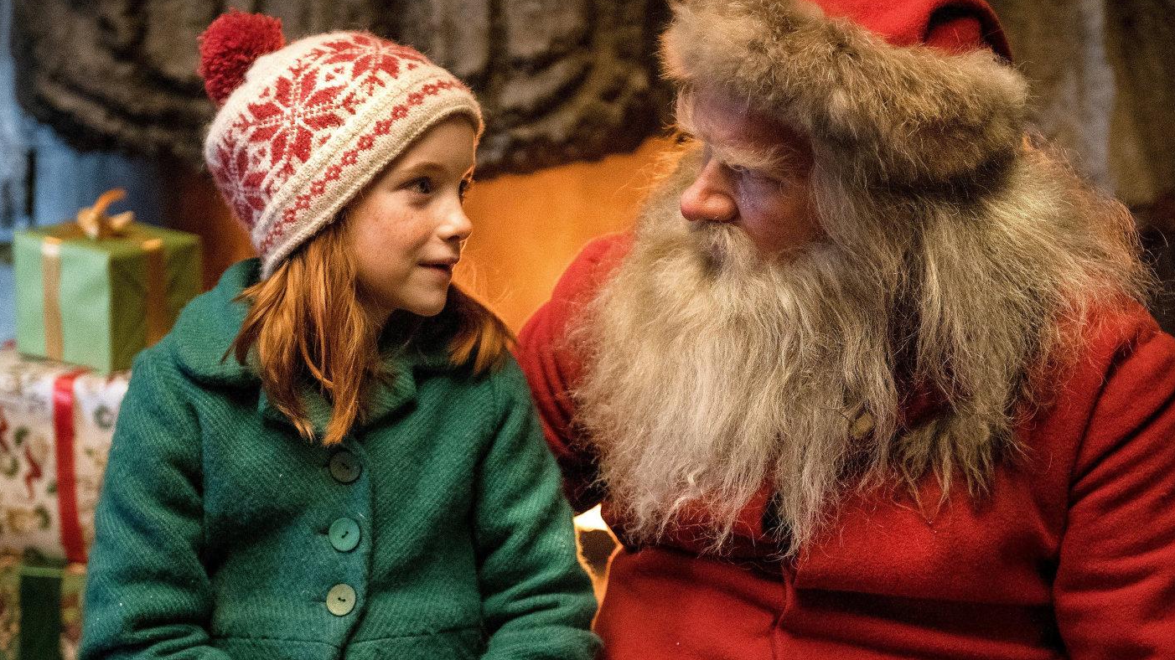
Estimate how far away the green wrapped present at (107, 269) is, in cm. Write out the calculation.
Edges: (15, 280), (201, 280)
Physical span ~ 25.4 cm
Span in the image = 201 - 15 = 186 px
Focal length ~ 1390 px
Distance from the camera = focal length * physical span / span in the image = 1390 * 25.4 / 186 = 189.8 cm
